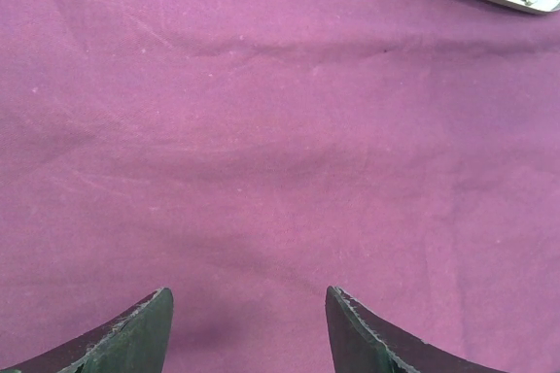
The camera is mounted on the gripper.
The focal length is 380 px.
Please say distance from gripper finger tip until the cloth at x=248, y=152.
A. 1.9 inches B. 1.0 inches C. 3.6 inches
C
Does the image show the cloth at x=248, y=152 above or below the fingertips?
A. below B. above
B
